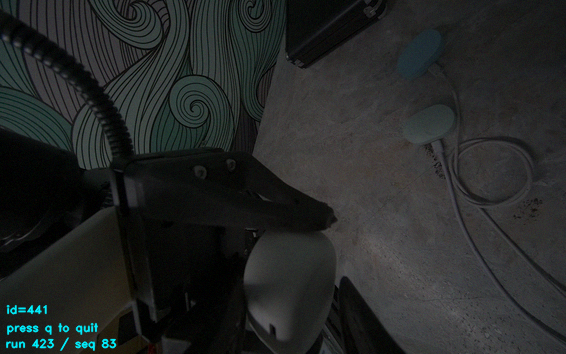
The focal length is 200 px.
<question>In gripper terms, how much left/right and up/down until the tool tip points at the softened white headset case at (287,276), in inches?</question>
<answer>Left 0.0 inches; up 0.8 inches</answer>
